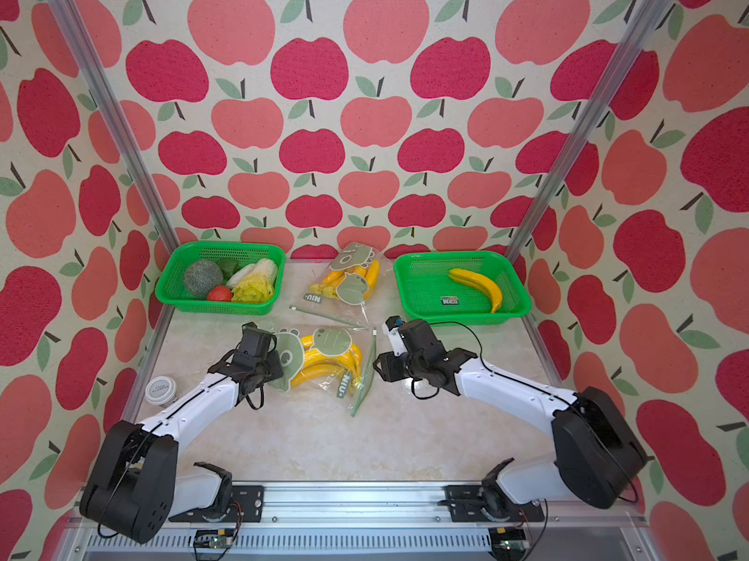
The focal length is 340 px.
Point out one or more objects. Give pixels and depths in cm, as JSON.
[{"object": "zip-top bag with dinosaur print", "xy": [325, 358], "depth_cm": 88.4}, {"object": "green basket with vegetables", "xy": [218, 277], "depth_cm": 108.0}, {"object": "small white lidded bottle", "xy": [161, 391], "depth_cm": 85.5}, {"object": "aluminium frame post", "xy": [135, 153], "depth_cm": 94.2}, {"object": "bananas in far bag", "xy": [328, 287], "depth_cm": 108.9}, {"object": "aluminium base rail", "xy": [263, 523], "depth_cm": 105.3}]
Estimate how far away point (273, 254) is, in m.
1.137
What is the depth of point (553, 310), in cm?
102.6
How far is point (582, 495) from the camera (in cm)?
45.7
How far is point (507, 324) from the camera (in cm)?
105.7
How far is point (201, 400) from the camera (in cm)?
54.0
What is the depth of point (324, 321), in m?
1.049
